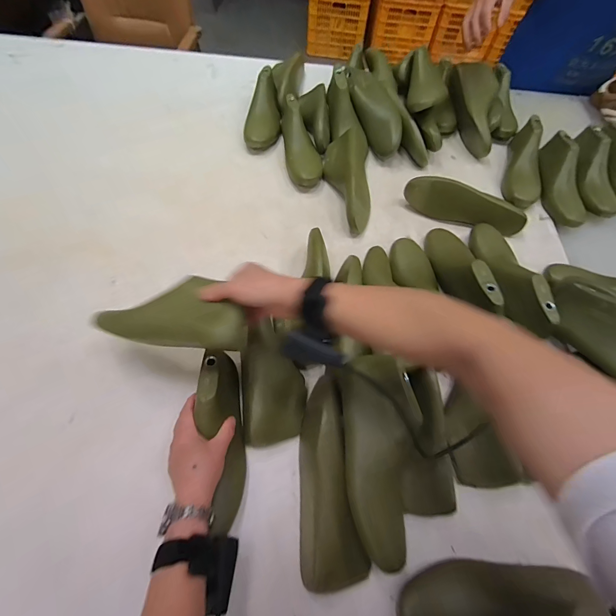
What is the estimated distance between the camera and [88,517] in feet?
1.50

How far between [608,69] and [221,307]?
4.120ft

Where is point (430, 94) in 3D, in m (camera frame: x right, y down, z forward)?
(0.274, -0.478, 0.750)

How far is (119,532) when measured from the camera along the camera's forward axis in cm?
44.9

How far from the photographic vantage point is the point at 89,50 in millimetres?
1004

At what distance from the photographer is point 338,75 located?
76.7 centimetres

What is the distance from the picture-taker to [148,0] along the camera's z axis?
1.39 meters

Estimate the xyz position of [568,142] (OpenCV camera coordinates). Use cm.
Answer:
(57.0, -36.3, 73.3)

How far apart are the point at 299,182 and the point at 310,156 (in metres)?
0.07

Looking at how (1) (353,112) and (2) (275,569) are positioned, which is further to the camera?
(1) (353,112)

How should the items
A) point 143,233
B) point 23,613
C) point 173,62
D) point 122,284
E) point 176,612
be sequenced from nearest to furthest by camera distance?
point 176,612, point 23,613, point 122,284, point 143,233, point 173,62

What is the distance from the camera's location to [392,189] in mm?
743

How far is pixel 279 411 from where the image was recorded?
0.49 meters

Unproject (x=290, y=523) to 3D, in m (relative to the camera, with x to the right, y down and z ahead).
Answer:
(-0.024, 0.289, 0.448)

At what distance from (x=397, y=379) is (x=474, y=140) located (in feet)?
2.25

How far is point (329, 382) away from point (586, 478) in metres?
0.32

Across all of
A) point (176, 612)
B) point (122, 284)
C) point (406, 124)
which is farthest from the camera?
point (406, 124)

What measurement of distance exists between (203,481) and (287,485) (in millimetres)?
134

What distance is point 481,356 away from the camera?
0.839 feet

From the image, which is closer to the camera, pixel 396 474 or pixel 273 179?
pixel 396 474

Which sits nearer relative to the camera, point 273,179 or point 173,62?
point 273,179

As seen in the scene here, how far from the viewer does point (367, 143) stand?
80.6cm

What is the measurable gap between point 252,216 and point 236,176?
131 mm
